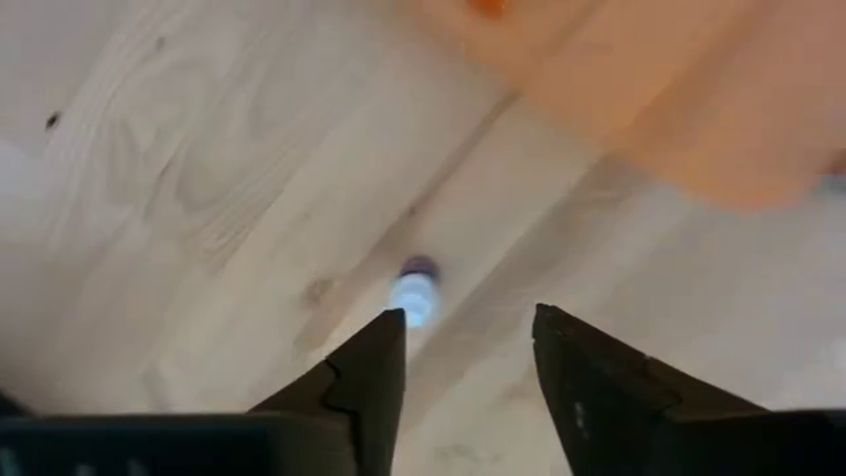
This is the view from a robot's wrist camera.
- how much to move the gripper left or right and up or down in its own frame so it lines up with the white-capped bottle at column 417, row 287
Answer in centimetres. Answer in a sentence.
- The alignment correction needed for the white-capped bottle at column 417, row 287 in the tool frame is 1.5 centimetres to the left and 2.8 centimetres down.
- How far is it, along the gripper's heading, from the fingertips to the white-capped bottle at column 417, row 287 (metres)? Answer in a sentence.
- The axial distance from the jaws to the white-capped bottle at column 417, row 287 is 0.075 metres.
